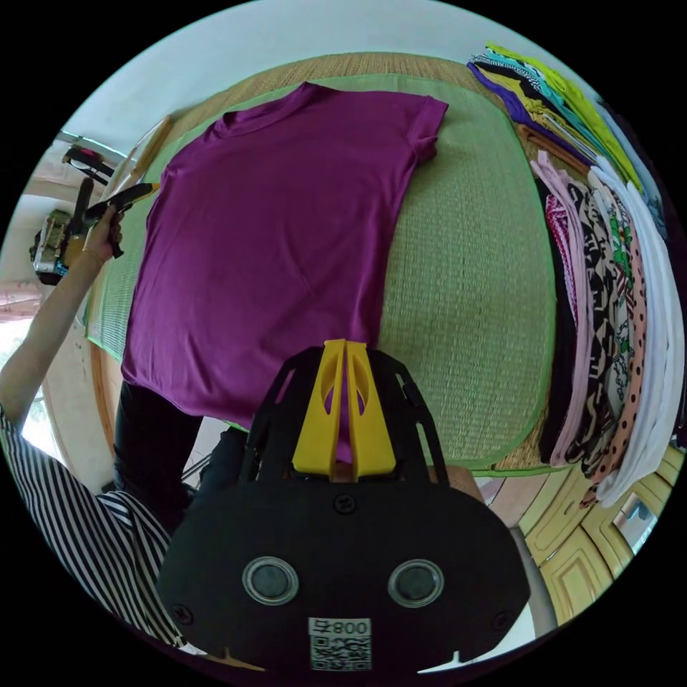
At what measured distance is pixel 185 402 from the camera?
35.9cm

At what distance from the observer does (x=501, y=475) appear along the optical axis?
241mm

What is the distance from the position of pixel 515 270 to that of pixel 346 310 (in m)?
0.277

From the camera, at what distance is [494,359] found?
24.7 cm

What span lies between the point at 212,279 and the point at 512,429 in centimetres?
59.4

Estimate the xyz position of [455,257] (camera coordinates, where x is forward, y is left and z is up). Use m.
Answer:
(0.252, -0.160, 0.133)

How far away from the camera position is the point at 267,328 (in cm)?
31.1

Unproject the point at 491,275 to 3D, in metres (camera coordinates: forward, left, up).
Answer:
(0.242, -0.217, 0.109)

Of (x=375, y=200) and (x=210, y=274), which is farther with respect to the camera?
(x=210, y=274)

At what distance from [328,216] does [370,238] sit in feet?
0.268

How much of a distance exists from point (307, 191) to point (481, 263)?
12.15 inches

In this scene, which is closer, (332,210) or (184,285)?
(332,210)

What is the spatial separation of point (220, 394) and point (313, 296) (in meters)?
0.258

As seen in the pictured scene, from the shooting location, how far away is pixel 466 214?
0.789 ft

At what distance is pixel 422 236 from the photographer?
259 mm

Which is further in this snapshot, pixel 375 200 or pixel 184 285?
pixel 184 285

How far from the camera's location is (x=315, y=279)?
29.2 cm

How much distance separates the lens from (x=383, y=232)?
0.874ft

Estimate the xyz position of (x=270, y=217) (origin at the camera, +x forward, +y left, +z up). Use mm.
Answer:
(299, 135, 234)

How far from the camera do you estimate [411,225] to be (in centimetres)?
26.0

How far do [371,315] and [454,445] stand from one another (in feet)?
0.771
